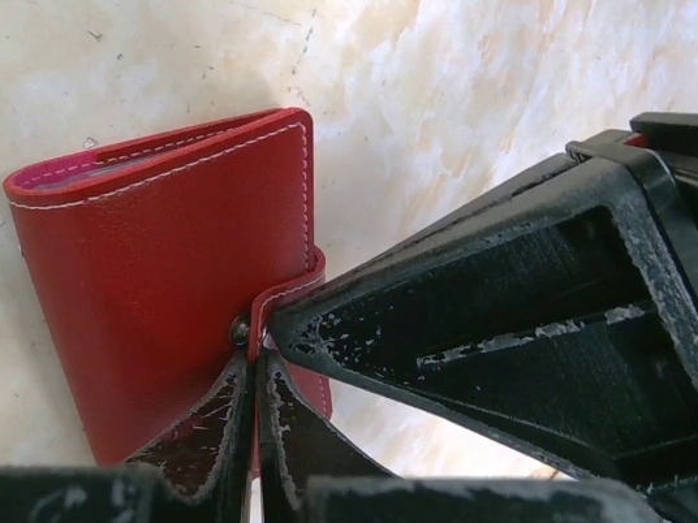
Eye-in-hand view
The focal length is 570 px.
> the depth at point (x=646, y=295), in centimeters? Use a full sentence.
In this image, the depth of point (x=646, y=295) is roughly 10.5 cm.
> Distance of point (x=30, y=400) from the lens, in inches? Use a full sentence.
From the lens, point (x=30, y=400) is about 5.1 in away.
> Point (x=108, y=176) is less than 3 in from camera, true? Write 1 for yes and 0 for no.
0
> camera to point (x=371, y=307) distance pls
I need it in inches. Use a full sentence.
Relative to the camera, point (x=371, y=307) sits at a depth of 5.1 in.
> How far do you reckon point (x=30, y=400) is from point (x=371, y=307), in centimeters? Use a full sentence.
The distance from point (x=30, y=400) to point (x=371, y=307) is 8.7 cm.
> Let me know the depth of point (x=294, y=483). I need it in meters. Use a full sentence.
Measured from the camera, point (x=294, y=483) is 0.068 m away.
